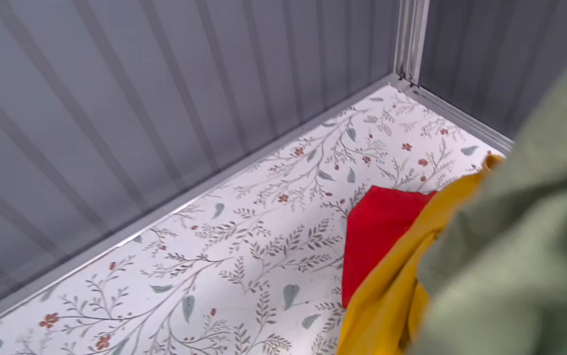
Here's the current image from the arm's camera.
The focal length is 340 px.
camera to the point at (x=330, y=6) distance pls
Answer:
536 millimetres
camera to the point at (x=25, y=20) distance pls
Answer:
371 millimetres
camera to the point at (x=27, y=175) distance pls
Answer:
436 millimetres
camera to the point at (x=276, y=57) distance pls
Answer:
532 millimetres
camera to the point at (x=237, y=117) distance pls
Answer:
547 millimetres
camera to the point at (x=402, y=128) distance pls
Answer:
555 millimetres
